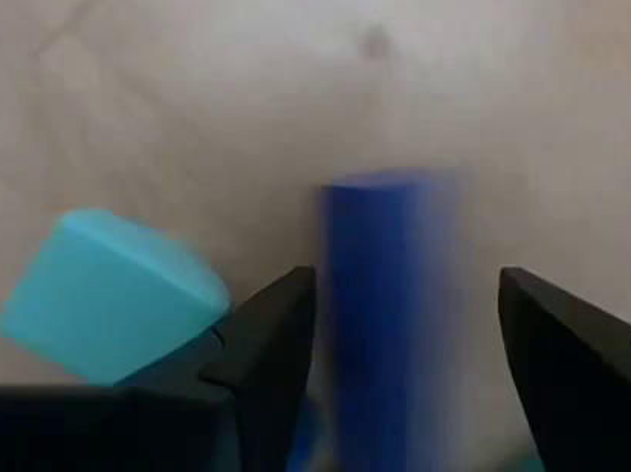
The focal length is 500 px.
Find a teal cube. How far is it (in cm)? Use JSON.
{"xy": [106, 297], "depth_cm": 9.7}
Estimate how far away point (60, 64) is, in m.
0.106
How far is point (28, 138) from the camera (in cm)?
10.8
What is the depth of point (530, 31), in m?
0.115
